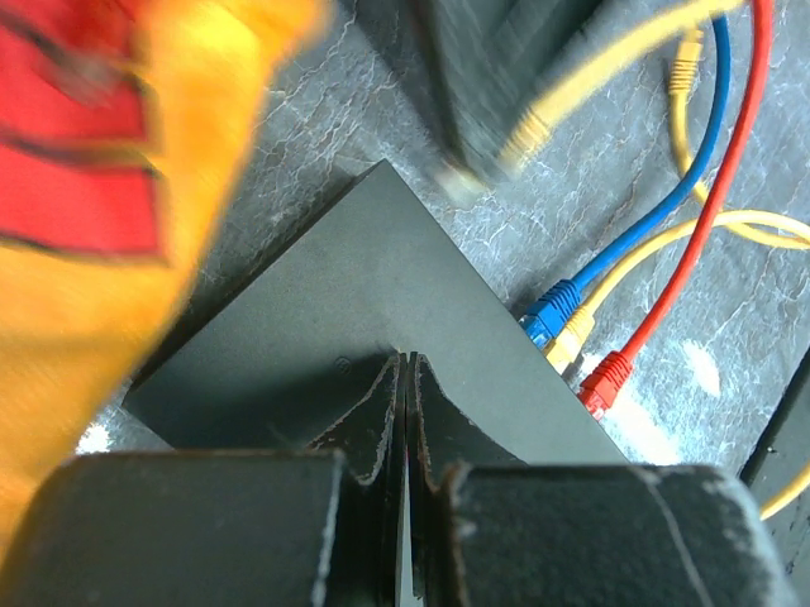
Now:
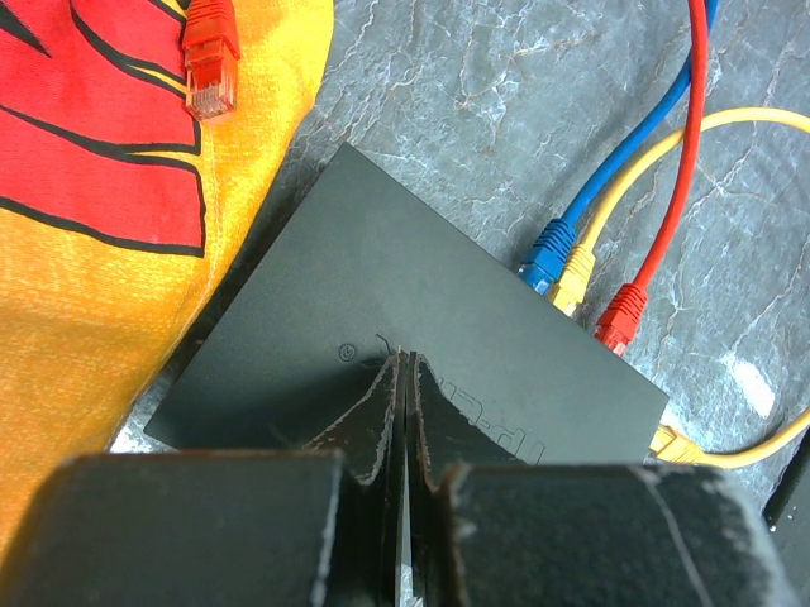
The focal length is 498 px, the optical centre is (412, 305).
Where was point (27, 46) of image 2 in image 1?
out of view
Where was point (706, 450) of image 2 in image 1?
hidden
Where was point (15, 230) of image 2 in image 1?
out of view
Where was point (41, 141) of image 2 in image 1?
out of view
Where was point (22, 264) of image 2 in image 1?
out of view
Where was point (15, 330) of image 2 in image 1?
out of view
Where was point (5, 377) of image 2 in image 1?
out of view
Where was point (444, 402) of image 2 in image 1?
on the gripper
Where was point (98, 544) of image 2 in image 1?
on the gripper
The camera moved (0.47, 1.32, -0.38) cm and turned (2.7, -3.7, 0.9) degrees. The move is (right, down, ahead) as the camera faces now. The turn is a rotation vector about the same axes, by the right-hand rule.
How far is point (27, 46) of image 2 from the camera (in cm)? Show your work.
In image 1: out of view, so can't triangulate
Depth by eye: about 10.0 cm
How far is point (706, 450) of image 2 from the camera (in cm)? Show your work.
In image 1: hidden, so can't triangulate
Depth by eye: about 24.0 cm
